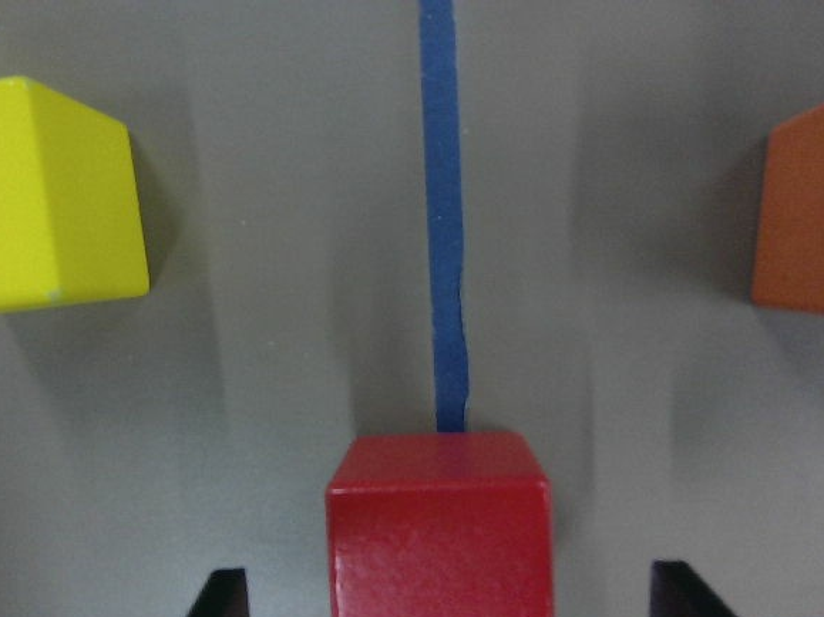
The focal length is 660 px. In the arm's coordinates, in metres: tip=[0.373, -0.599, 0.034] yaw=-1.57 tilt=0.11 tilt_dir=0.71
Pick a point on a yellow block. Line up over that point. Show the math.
Yellow block: at (40, 231)
Where the gripper would land: (444, 579)
Error right in the image: about -0.087 m
Error up in the image: about 0.085 m
Image right, in the arm's axes = (cos(yaw), sin(yaw)) = (cos(-1.57), sin(-1.57)) = (0.001, -1.000)
Image up, in the arm's axes = (-sin(yaw), cos(yaw)) = (1.000, 0.001)
Move = error right * image right + error up * image up = -0.087 * (0.001, -1.000) + 0.085 * (1.000, 0.001) = (0.085, 0.087) m
New position = tip + move = (0.373, -0.599) + (0.085, 0.087) = (0.458, -0.512) m
Distance to move = sqrt(0.085^2 + 0.087^2) = 0.122 m
Lined up already (within 0.02 m)? 0.122 >= 0.02, so no
